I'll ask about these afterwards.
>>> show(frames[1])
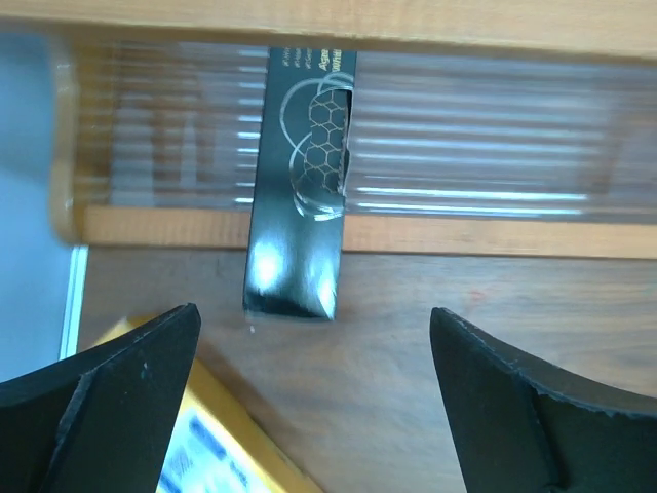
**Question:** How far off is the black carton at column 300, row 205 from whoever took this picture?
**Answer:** about 170 millimetres

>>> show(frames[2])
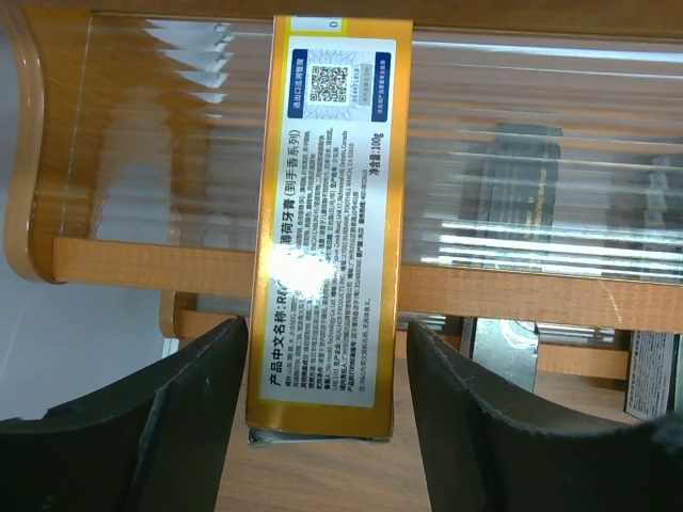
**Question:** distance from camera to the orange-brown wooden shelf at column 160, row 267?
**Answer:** about 176 millimetres

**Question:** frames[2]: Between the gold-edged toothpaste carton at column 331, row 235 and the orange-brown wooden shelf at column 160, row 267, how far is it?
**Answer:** about 88 millimetres

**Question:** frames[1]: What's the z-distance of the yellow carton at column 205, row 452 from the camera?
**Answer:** about 192 millimetres

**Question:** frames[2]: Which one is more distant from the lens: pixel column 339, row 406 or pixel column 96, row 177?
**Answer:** pixel column 96, row 177

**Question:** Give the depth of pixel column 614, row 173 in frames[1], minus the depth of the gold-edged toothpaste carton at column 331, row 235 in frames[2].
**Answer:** 119 millimetres

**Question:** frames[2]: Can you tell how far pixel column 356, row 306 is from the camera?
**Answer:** about 130 millimetres

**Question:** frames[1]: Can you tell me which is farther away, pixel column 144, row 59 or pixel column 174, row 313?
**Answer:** pixel column 144, row 59

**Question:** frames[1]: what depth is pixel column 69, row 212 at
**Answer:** about 196 millimetres

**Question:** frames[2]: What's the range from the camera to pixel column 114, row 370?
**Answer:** about 286 millimetres

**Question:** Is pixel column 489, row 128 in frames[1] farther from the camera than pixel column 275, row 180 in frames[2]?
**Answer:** yes

